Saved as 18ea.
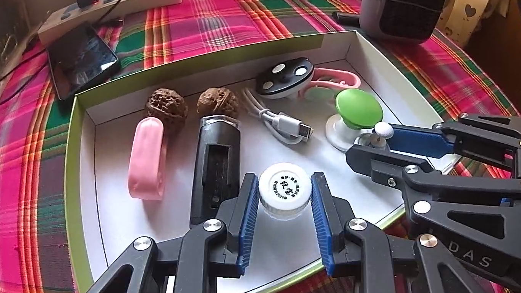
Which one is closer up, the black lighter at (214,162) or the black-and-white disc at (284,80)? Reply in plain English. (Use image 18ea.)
Of the black lighter at (214,162) and the black-and-white disc at (284,80), nearest the camera position is the black lighter.

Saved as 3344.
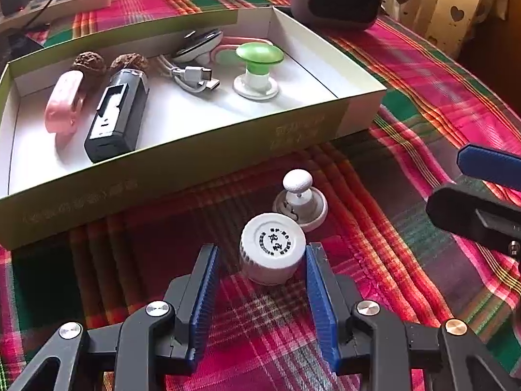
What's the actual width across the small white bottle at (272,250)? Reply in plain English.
From the image, the width of the small white bottle at (272,250) is estimated at 1.0 in.

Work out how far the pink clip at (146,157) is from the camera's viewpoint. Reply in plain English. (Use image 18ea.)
The image puts the pink clip at (146,157) at a depth of 4.4 in.

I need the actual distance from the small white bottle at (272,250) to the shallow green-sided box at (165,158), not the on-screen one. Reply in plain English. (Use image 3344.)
distance from the small white bottle at (272,250) to the shallow green-sided box at (165,158) is roughly 2.3 in

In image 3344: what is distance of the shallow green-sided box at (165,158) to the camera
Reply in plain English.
The depth of the shallow green-sided box at (165,158) is 4.9 in.

